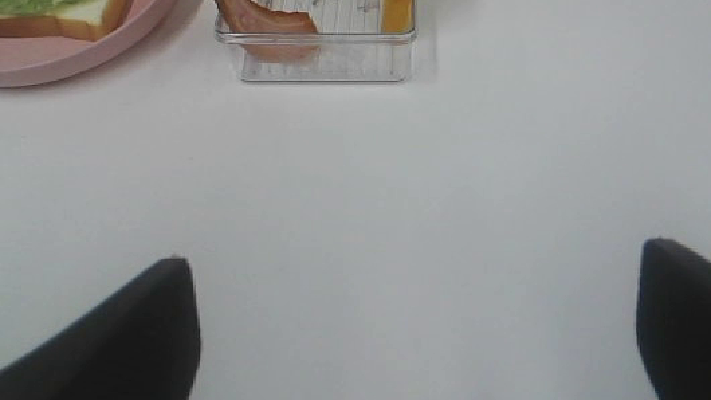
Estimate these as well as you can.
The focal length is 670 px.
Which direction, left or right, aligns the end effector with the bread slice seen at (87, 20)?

Left, no doubt.

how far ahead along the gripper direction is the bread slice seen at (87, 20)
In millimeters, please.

Roughly 380 mm.

